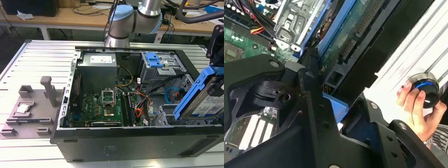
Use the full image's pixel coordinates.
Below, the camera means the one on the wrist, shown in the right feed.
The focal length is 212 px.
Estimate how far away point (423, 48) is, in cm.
44.0
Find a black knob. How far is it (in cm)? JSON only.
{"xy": [427, 88], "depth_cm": 44.3}
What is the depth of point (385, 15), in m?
0.09
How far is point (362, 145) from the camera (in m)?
0.09
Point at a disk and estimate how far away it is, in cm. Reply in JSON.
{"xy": [359, 29], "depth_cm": 10.2}
